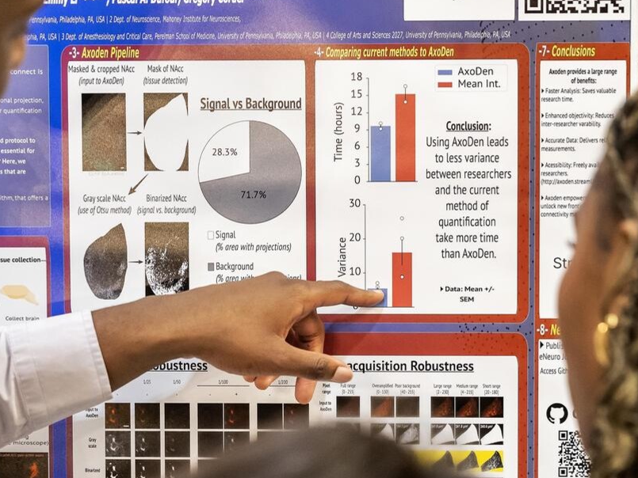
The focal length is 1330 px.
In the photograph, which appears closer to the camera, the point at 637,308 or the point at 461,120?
the point at 637,308

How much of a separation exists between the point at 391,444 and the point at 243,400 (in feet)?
4.07

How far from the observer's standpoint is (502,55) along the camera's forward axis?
1906mm

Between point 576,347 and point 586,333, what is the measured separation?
2 cm

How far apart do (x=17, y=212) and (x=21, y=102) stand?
0.16m

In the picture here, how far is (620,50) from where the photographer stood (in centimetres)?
190

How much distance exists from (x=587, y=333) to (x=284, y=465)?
59cm

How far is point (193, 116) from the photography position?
76.2 inches

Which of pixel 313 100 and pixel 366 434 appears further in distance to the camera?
pixel 313 100

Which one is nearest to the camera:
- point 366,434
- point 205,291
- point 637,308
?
point 366,434

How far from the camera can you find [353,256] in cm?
194

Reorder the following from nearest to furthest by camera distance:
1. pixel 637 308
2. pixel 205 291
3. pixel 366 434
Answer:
pixel 366 434 < pixel 637 308 < pixel 205 291

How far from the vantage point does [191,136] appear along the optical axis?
1938 millimetres

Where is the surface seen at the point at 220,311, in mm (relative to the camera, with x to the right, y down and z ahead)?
(-135, 100, 1830)

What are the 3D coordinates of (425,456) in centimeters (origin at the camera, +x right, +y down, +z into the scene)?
(15, 32, 194)

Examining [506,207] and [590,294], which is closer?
[590,294]

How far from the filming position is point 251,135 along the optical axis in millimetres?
1931

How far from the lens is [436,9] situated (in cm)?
190

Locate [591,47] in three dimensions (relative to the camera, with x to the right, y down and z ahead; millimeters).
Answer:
(388, -274, 1903)

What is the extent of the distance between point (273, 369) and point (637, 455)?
800 millimetres

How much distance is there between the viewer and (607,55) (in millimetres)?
1905

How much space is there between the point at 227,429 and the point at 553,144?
2.08ft

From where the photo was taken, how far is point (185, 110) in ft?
6.35
